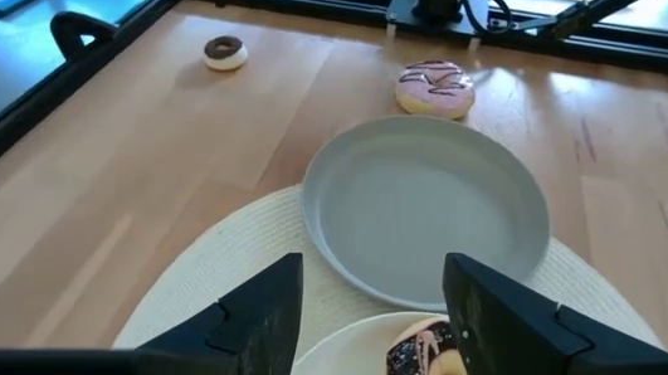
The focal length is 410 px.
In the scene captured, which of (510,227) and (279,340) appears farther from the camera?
(510,227)

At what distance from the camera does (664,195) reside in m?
0.366

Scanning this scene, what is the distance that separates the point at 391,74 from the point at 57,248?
1.263 ft

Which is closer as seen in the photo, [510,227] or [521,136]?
[510,227]

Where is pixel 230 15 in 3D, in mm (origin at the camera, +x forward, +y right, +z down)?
(588, -147, -244)

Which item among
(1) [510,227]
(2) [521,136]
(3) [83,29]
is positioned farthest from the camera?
(3) [83,29]

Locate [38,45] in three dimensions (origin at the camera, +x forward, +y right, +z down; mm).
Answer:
(2372, -1701, -813)

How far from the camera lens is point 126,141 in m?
0.410

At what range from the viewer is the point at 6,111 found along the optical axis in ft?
1.346

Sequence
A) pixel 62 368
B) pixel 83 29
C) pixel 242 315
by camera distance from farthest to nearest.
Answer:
pixel 83 29 > pixel 242 315 > pixel 62 368

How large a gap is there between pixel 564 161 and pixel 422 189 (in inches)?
6.11

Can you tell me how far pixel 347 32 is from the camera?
1.850 ft

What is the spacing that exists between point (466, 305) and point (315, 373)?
17.9 cm

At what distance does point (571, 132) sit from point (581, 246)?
0.153 meters

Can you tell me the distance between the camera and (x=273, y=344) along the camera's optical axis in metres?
0.071

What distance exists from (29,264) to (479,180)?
373 millimetres

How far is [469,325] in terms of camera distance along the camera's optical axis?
0.089 meters

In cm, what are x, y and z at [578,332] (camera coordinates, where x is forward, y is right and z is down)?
(6.2, 3.8, 2.3)

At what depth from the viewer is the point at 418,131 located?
395 millimetres

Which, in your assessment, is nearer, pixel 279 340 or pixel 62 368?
pixel 62 368

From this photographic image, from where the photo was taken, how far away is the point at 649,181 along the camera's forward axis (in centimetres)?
37.7

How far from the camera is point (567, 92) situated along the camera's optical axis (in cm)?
47.7

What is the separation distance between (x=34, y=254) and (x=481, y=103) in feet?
1.478
